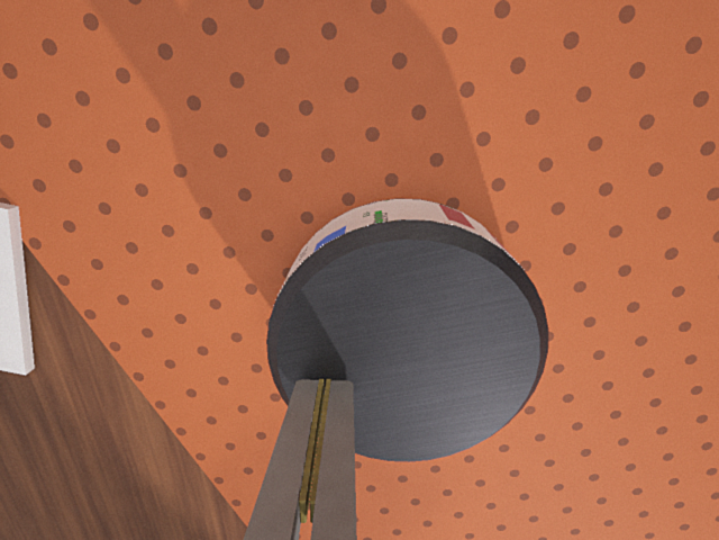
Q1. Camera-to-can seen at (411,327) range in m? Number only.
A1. 0.116

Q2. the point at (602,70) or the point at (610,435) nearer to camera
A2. point at (602,70)

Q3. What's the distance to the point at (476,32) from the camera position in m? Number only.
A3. 0.119

